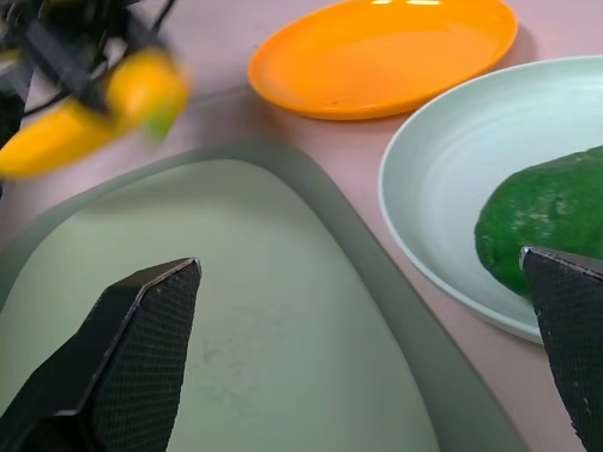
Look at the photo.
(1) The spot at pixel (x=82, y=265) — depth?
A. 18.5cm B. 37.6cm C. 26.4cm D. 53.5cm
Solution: C. 26.4cm
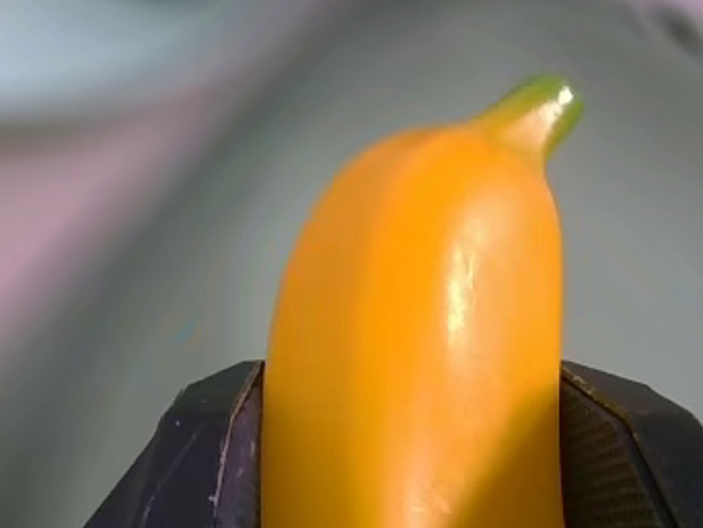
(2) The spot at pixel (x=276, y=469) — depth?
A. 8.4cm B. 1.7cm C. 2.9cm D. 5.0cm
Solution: A. 8.4cm
